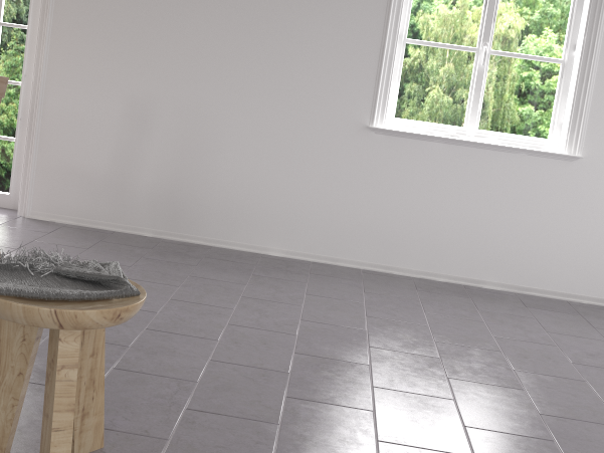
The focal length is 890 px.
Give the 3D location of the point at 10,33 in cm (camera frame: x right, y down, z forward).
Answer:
(-185, -122, 551)

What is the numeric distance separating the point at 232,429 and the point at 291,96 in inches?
114

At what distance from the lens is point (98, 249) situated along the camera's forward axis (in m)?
4.89

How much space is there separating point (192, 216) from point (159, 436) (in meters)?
2.90

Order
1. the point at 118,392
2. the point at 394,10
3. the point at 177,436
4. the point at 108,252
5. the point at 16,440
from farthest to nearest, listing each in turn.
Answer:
1. the point at 394,10
2. the point at 108,252
3. the point at 118,392
4. the point at 177,436
5. the point at 16,440

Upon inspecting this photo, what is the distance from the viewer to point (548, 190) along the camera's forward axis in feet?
17.4

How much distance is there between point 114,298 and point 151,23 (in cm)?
335

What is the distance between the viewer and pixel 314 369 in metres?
3.42

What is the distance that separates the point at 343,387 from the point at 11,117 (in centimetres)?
333

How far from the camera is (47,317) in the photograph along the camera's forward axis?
2051 mm

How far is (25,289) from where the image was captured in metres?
2.12

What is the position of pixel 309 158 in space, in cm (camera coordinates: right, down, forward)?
(4, -41, 534)

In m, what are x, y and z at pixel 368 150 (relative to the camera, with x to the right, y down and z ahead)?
(0.39, -0.46, 5.31)

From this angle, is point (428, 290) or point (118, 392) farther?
point (428, 290)

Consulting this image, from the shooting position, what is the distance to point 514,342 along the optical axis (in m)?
4.26

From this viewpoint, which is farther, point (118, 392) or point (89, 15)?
point (89, 15)

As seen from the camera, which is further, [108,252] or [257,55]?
[257,55]

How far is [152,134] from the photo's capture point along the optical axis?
5356 millimetres

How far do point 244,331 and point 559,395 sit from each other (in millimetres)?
1275

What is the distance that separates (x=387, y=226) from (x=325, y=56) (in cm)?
108

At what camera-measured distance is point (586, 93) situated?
205 inches

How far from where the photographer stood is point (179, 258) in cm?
496

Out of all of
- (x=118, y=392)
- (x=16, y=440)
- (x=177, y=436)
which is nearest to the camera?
(x=16, y=440)
